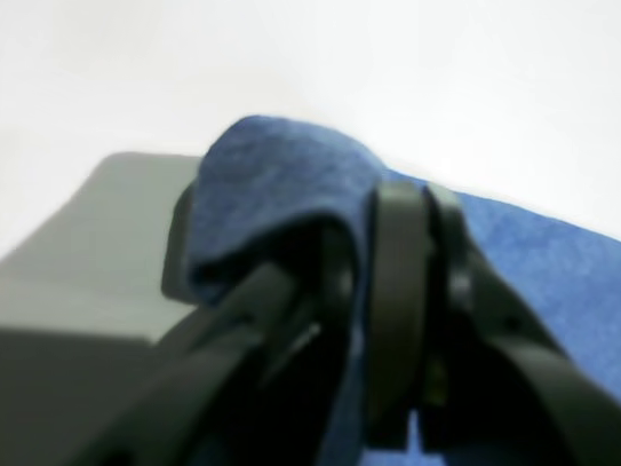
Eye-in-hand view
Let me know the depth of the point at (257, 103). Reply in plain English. The distance from the camera to the point at (257, 103) is 0.171 m.
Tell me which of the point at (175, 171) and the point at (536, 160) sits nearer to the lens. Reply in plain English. Of the point at (175, 171) and the point at (536, 160), the camera is closer to the point at (175, 171).
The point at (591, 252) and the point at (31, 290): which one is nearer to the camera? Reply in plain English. Out of the point at (591, 252) and the point at (31, 290), closest to the camera is the point at (31, 290).
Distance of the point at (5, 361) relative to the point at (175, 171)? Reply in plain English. The distance from the point at (175, 171) to the point at (5, 361) is 0.054 m.
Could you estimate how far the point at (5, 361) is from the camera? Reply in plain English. The point at (5, 361) appears at a camera distance of 0.128 m.
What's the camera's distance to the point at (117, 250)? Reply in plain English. Relative to the camera, the point at (117, 250) sits at a depth of 0.143 m.
